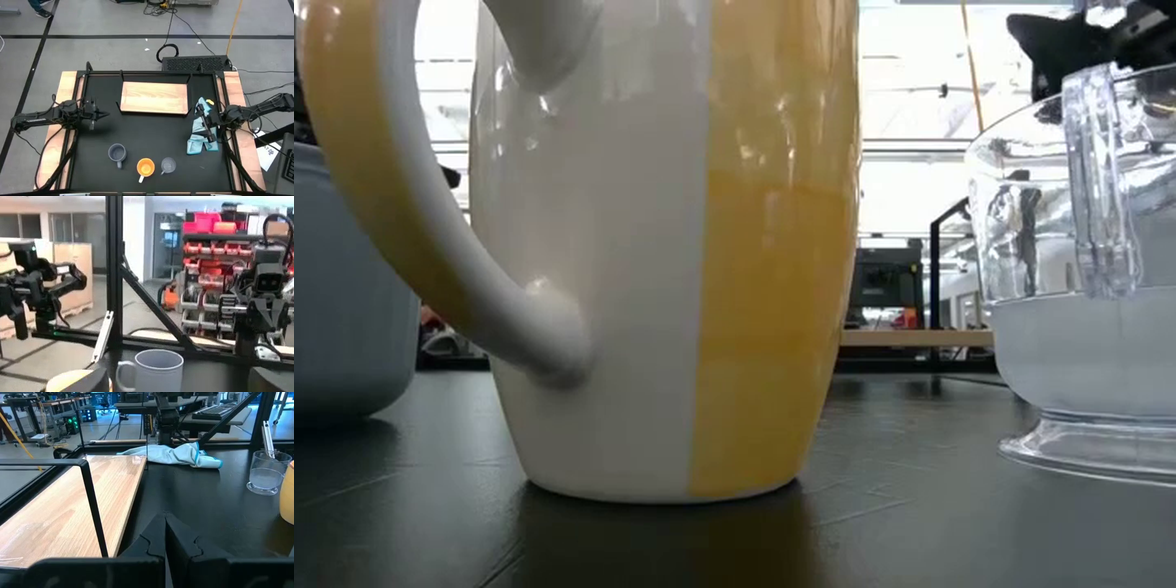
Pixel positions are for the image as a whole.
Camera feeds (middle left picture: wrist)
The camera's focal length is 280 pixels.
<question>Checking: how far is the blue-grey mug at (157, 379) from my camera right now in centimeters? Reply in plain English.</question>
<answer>Estimated at 45.8 centimetres.</answer>
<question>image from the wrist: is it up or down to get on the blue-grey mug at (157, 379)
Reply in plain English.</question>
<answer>Camera frame says down.</answer>
